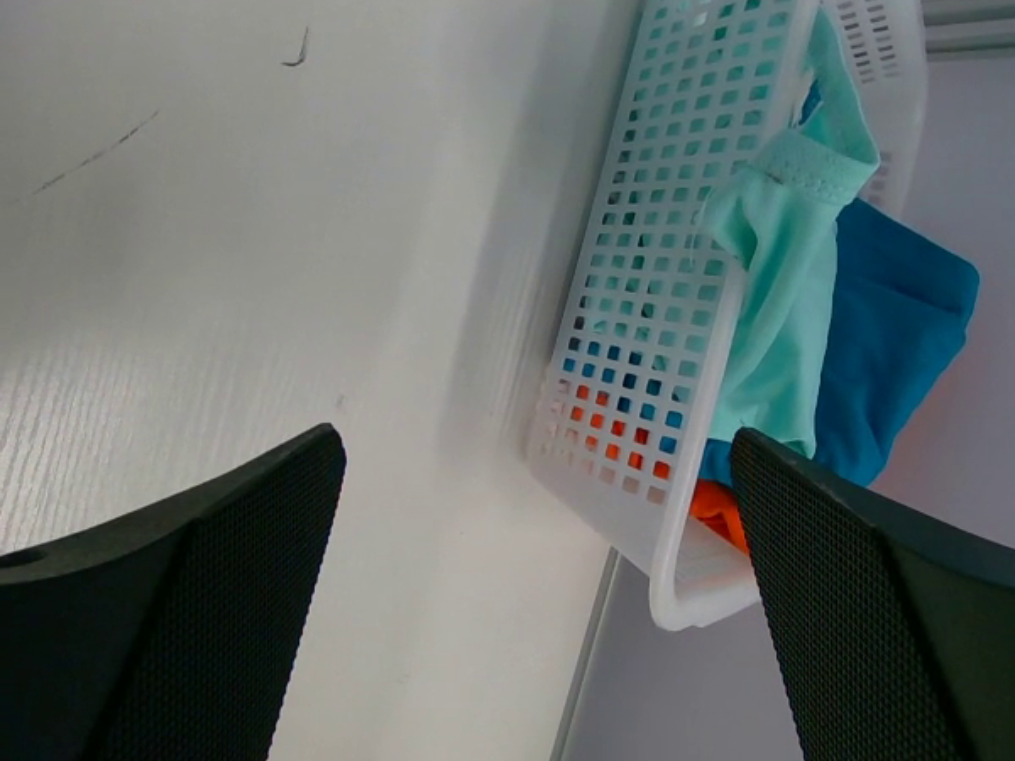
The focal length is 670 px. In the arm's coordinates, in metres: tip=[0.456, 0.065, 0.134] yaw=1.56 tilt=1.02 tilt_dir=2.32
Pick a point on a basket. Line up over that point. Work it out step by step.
Basket: pixel (713, 85)
Where the gripper would land: (270, 353)
Error right in the image ≈ 0.171 m
Error up in the image ≈ 0.099 m
Image right, in the arm's axes = (cos(yaw), sin(yaw)) = (cos(1.56), sin(1.56)) = (0.011, 1.000)
Image up, in the arm's axes = (-sin(yaw), cos(yaw)) = (-1.000, 0.011)
Move = error right × image right + error up × image up = 0.171 × (0.011, 1.000) + 0.099 × (-1.000, 0.011) = (-0.097, 0.172) m
New position = tip + move = (0.456, 0.065) + (-0.097, 0.172) = (0.359, 0.237) m
Distance to move = √((-0.097)² + 0.172²) = 0.197 m
Lined up already (within 0.02 m)? 0.197 ≥ 0.02, so no
